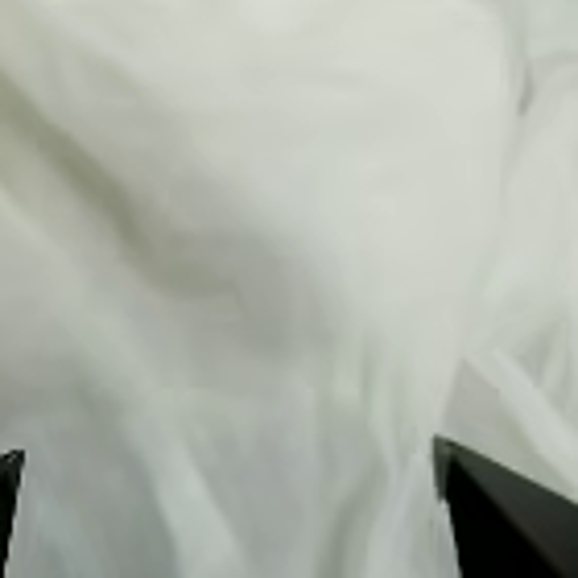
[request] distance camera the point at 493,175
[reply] 26.9 centimetres
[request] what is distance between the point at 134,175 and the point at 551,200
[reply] 11.9 centimetres
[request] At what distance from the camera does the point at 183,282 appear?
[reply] 23.3 centimetres
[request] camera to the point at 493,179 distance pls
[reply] 26.9 centimetres
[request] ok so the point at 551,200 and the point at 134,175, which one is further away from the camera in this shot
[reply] The point at 551,200
